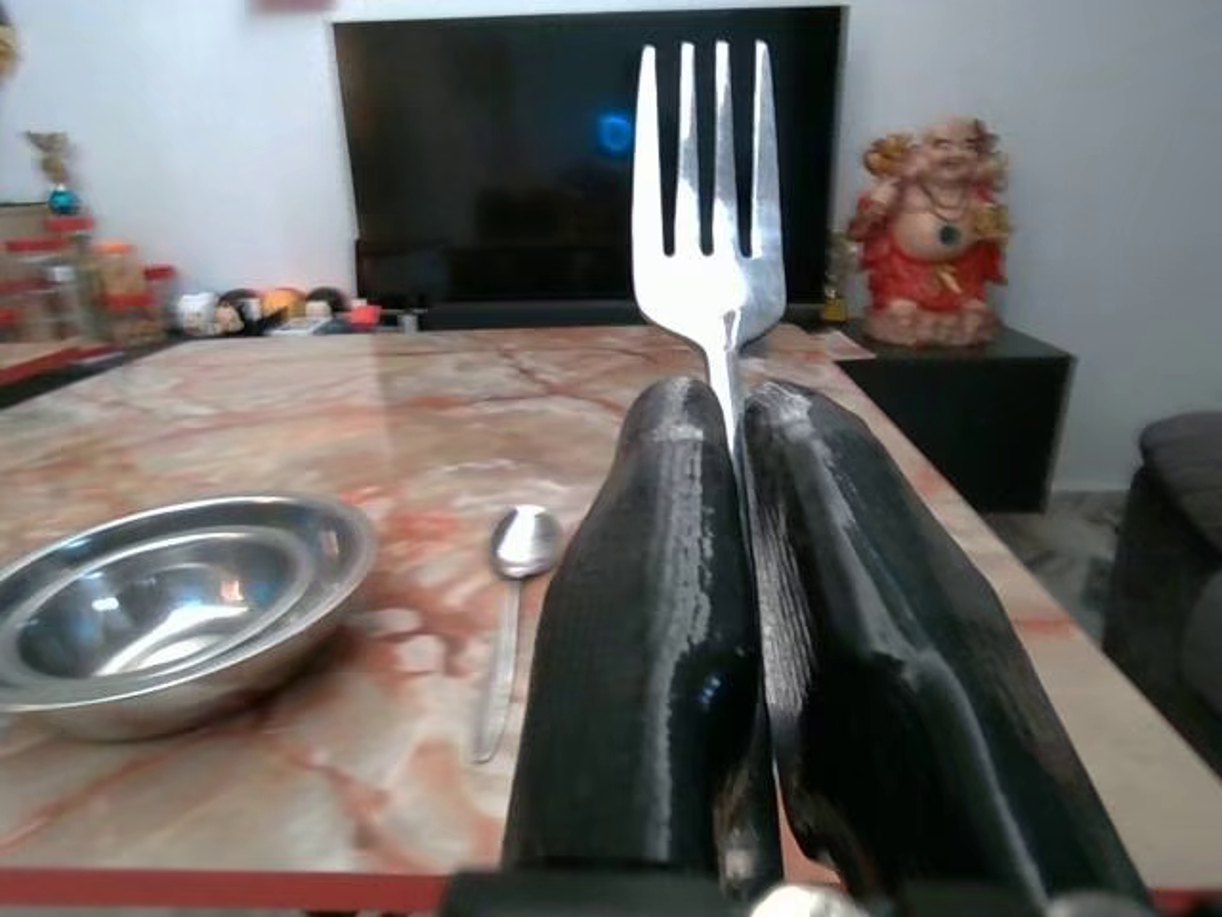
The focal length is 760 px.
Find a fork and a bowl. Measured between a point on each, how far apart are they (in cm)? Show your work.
Fork: at (718, 300), depth: about 11.7 cm
Bowl: at (134, 705), depth: about 25.5 cm
Gap in the image plane: about 20.9 cm
Depth gap = 25.5 - 11.7 = 13.8 cm
Straight-line distance = sqrt(gap in the image plane^2 + depth gap^2) = sqrt(20.9^2 + 13.8^2) = 25.0 cm
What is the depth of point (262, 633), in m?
0.277
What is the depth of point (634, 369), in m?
0.803
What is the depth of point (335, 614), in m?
0.302
